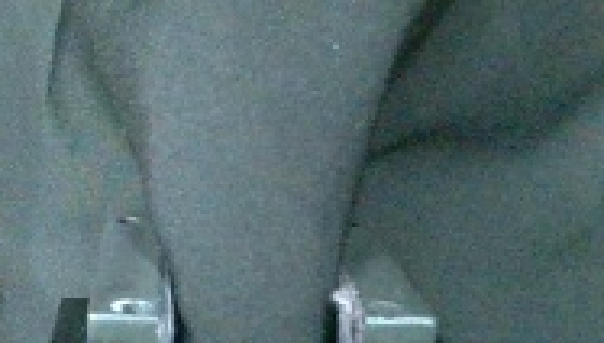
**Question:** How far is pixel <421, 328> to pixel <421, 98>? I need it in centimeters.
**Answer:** Roughly 3.6cm.

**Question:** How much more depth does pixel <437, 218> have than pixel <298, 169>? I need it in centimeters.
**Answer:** Roughly 2.5cm.

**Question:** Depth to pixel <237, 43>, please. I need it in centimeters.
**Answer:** Roughly 8.2cm.

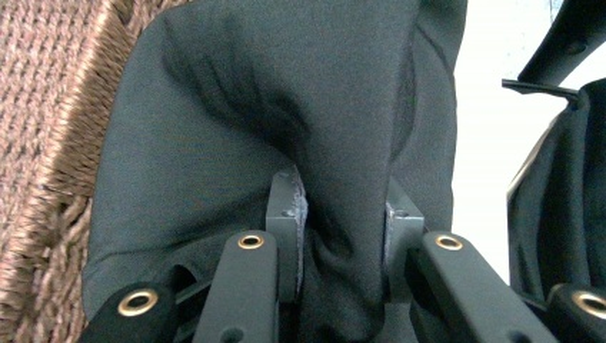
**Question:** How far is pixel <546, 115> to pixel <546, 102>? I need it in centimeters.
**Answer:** Roughly 2.2cm.

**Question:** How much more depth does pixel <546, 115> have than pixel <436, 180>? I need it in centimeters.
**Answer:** Roughly 21.2cm.

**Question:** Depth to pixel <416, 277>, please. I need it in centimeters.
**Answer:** Roughly 7.3cm.

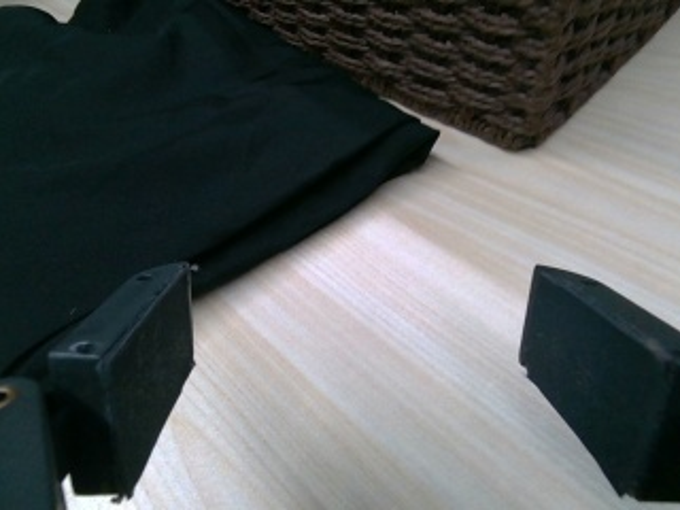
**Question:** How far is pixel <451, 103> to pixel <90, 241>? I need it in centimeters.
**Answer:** Roughly 16.8cm.

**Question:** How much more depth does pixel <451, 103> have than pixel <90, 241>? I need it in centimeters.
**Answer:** Roughly 5.6cm.

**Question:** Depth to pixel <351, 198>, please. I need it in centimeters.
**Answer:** Roughly 18.9cm.

